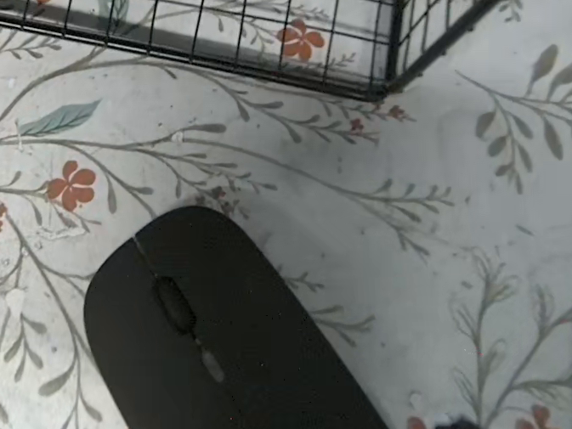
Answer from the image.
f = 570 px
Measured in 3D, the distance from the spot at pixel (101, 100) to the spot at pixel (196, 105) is 3.3 centimeters.
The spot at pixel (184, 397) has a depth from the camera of 16.2 centimeters.
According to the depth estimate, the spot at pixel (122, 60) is 18.5 centimeters from the camera.
